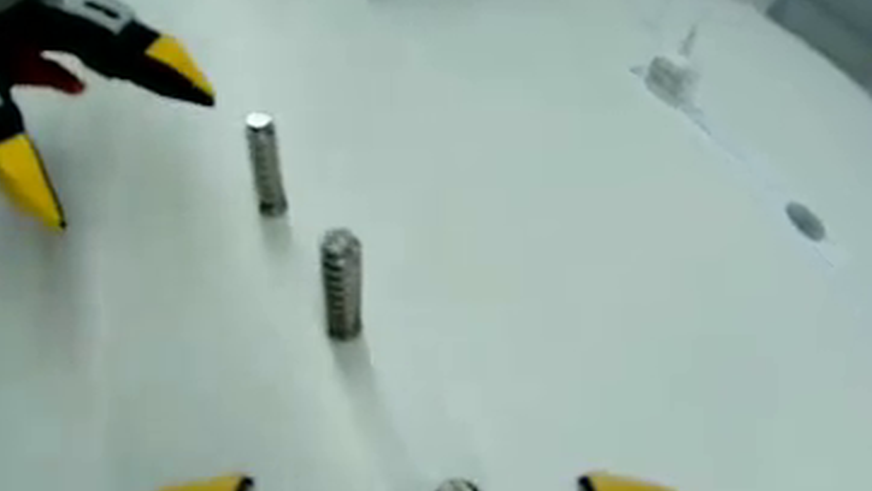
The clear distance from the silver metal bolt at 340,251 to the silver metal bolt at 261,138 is 3.0in.
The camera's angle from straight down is 43 deg.
